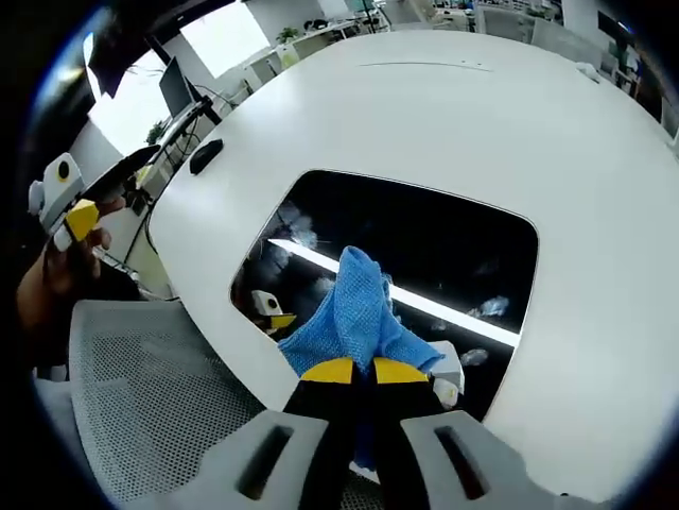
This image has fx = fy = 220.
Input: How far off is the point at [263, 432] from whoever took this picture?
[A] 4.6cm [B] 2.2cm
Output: [A] 4.6cm
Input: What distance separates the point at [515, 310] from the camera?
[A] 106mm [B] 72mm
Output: [A] 106mm
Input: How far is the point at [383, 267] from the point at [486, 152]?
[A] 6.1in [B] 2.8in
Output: [A] 6.1in
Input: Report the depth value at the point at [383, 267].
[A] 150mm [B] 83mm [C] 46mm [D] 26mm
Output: [A] 150mm
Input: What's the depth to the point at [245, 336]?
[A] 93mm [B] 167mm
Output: [B] 167mm
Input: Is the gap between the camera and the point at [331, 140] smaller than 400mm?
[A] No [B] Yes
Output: [B] Yes
